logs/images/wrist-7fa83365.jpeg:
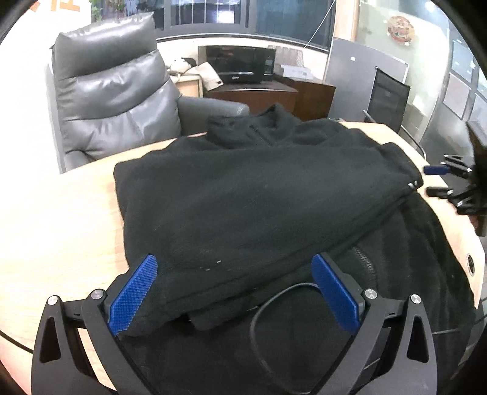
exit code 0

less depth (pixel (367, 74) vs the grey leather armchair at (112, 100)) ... the grey leather armchair at (112, 100)
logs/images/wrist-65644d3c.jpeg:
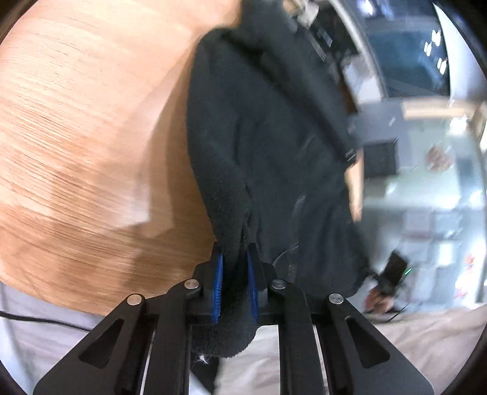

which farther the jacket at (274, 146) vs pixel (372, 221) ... pixel (372, 221)
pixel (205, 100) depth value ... 153 millimetres
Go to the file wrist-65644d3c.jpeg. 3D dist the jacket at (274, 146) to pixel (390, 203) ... 2060 millimetres
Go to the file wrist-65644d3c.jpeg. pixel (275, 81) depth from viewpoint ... 206 millimetres
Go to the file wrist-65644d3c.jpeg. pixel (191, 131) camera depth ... 147 millimetres
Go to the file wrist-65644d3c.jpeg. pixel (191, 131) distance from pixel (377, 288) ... 396 millimetres
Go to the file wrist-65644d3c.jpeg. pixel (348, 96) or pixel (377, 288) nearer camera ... pixel (377, 288)
